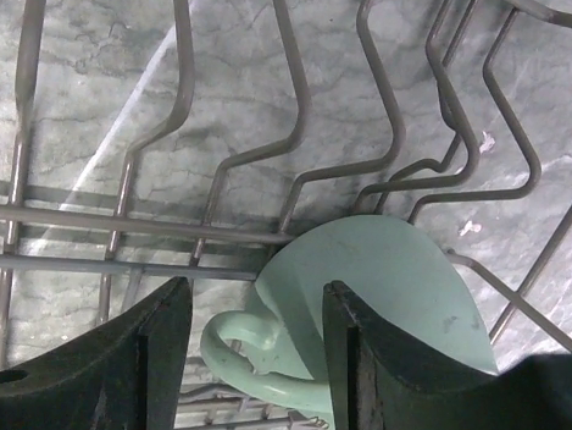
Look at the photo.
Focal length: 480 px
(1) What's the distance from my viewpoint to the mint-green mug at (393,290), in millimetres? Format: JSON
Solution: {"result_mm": 142}
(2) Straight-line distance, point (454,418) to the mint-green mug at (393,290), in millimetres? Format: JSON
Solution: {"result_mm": 97}
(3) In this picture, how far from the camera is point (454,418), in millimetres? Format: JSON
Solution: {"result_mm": 46}
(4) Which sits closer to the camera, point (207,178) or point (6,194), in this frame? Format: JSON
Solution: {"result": "point (6,194)"}
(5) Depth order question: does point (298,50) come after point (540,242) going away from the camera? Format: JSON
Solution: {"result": false}
